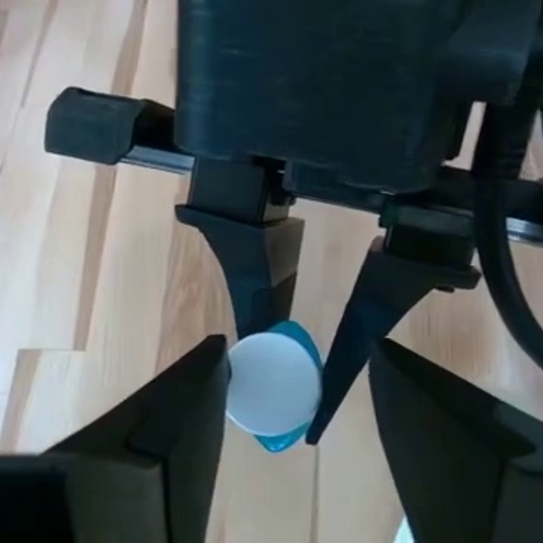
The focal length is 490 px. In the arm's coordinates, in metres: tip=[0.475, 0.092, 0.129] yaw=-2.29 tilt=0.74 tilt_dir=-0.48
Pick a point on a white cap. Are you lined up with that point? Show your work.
White cap: at (273, 385)
Spot straight below the gripper: (300, 356)
Error right in the image: about -0.006 m
Error up in the image: about -0.007 m
Image right, in the arm's axes = (cos(yaw), sin(yaw)) = (cos(-2.29), sin(-2.29)) = (-0.659, -0.752)
Image up, in the arm's axes = (-sin(yaw), cos(yaw)) = (0.752, -0.659)
Move = error right * image right + error up * image up = -0.006 * (-0.659, -0.752) + (-0.007) * (0.752, -0.659) = (-0.001, 0.009) m
New position = tip + move = (0.475, 0.092) + (-0.001, 0.009) = (0.474, 0.101) m
Length of the move = sqrt((-0.001)^2 + 0.009^2) = 0.009 m
Lined up (within 0.02 m)? 0.009 < 0.02, so yes
